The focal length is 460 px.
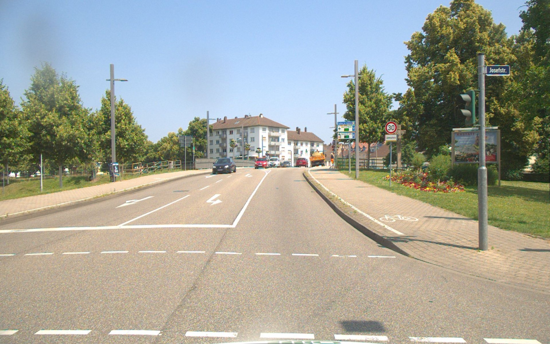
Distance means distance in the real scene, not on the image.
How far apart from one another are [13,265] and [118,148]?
30925 millimetres

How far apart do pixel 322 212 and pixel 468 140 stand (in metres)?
17.9

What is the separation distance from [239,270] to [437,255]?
12.2ft

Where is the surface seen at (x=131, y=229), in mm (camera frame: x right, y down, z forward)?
(-3780, 1451, 11769)

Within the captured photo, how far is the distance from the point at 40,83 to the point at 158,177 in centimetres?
1048

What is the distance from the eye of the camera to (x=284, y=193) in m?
22.9

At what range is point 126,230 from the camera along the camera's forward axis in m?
11.6

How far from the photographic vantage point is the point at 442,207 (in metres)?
14.6

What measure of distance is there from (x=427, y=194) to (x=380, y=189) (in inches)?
119

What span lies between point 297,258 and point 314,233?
300 centimetres

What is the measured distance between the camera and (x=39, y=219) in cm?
1520

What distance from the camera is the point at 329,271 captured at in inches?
284

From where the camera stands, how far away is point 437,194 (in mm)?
19532

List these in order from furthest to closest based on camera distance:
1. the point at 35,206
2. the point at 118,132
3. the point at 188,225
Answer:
the point at 118,132 → the point at 35,206 → the point at 188,225

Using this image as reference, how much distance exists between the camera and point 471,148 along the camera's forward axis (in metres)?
29.5

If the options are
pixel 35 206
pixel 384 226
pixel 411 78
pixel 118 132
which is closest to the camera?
pixel 384 226

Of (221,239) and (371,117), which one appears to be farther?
(371,117)

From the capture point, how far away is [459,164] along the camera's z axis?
27.6 metres

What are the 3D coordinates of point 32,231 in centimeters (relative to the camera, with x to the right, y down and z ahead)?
(-644, 155, 1205)

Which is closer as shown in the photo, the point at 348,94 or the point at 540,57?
the point at 540,57

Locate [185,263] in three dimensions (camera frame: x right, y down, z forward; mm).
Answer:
(-1557, 1488, 7647)

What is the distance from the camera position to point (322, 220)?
44.9 feet

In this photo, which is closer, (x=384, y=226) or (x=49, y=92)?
(x=384, y=226)
